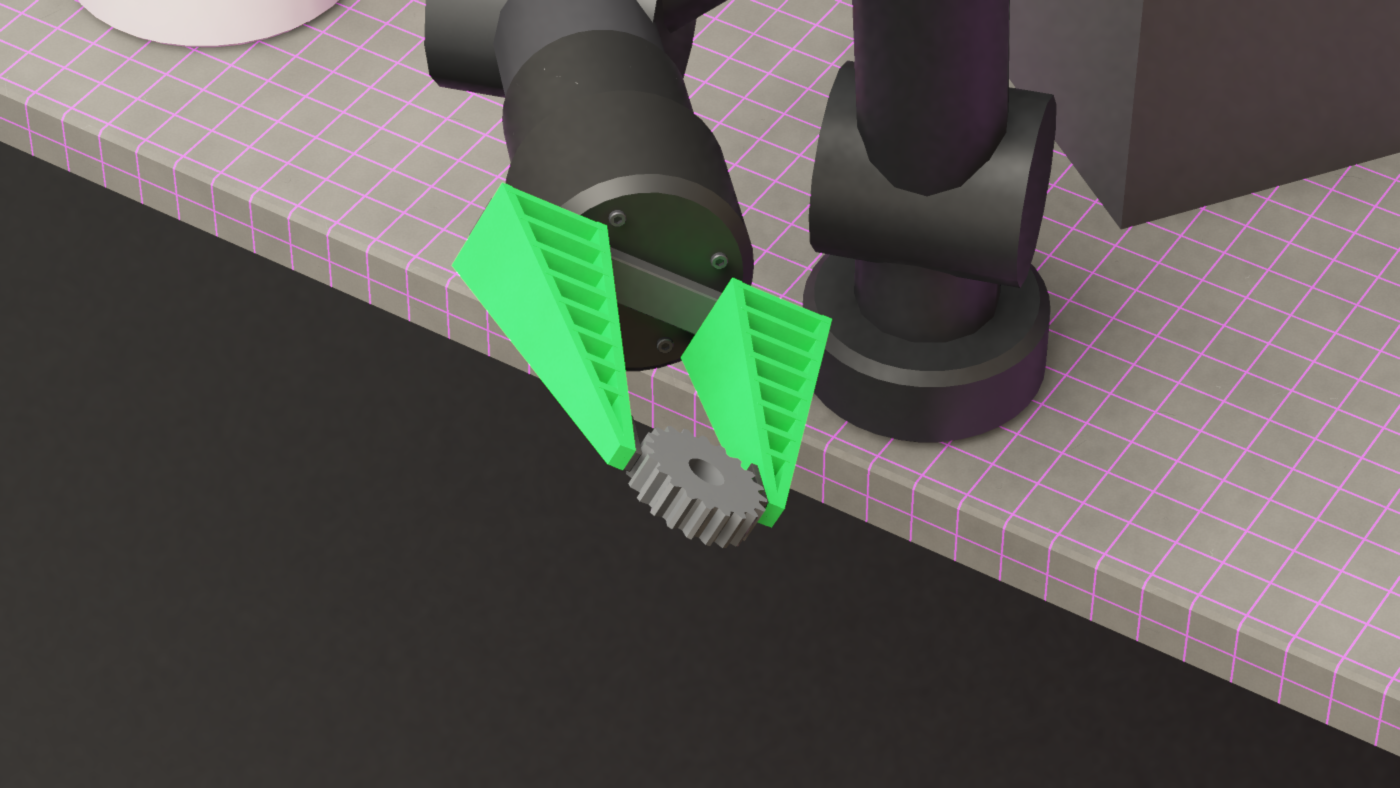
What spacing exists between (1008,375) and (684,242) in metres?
0.301

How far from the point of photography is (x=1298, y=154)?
5.031 ft

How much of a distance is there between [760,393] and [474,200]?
1.447ft

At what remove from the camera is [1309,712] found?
1377 mm

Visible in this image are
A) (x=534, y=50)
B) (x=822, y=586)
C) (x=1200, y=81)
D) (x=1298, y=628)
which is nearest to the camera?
(x=534, y=50)

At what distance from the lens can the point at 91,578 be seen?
258.1 cm

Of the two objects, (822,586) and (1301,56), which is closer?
(1301,56)

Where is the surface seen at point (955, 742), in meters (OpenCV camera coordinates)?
(0.158, 0.216, 2.480)

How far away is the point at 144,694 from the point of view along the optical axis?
2.507 m

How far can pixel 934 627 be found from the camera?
2.551 m

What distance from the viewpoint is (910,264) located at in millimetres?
1399

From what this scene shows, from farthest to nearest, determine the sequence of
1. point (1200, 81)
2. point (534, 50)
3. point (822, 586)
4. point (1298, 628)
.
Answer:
point (822, 586) → point (1200, 81) → point (1298, 628) → point (534, 50)

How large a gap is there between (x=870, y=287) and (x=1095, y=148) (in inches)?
5.83

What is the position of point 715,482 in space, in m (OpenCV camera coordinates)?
(0.004, 0.024, 1.070)

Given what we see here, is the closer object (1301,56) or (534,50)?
(534,50)

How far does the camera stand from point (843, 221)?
138.4 cm

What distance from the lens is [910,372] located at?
141.4 cm

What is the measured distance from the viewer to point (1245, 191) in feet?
5.038

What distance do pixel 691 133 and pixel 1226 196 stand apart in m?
0.418

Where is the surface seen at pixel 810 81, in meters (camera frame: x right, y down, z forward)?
(0.044, -0.124, 1.587)

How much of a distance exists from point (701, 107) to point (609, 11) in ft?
1.125

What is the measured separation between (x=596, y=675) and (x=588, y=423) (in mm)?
1462
